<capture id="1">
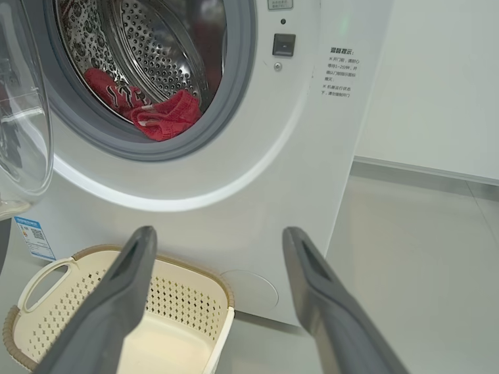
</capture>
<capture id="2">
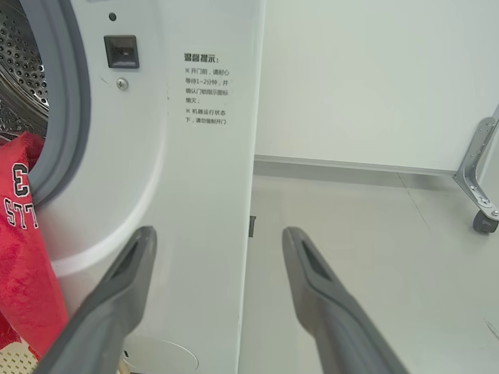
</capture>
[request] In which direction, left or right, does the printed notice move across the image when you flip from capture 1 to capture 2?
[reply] left
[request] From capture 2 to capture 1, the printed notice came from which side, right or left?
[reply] left
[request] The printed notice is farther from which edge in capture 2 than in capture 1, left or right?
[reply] right
